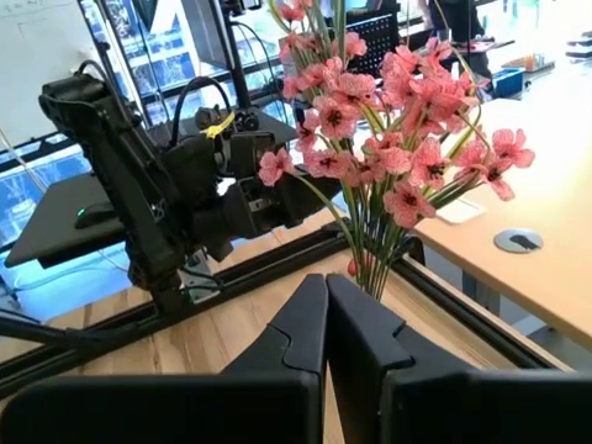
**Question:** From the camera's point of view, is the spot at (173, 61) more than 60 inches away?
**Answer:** yes

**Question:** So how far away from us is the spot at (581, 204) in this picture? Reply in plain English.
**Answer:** The range from the camera to the spot at (581, 204) is 75.1 centimeters.

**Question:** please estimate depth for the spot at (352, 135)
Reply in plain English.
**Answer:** From where the picture was taken, the spot at (352, 135) is about 29.7 centimeters away.

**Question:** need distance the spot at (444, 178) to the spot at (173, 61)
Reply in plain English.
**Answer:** The straight-line distance between the spot at (444, 178) and the spot at (173, 61) is 326.2 centimeters.

